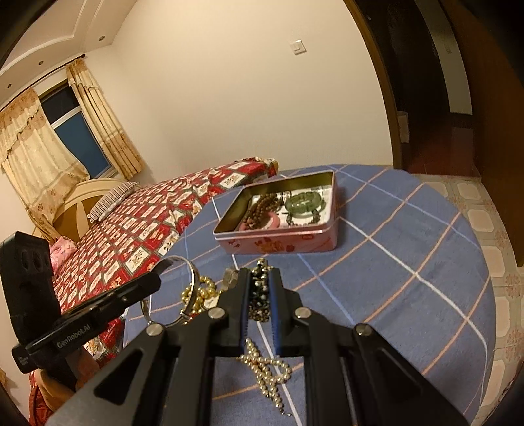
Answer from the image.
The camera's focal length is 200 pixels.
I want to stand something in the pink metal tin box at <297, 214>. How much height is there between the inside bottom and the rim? 4.2 cm.
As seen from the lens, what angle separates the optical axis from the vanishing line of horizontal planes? 30 degrees.
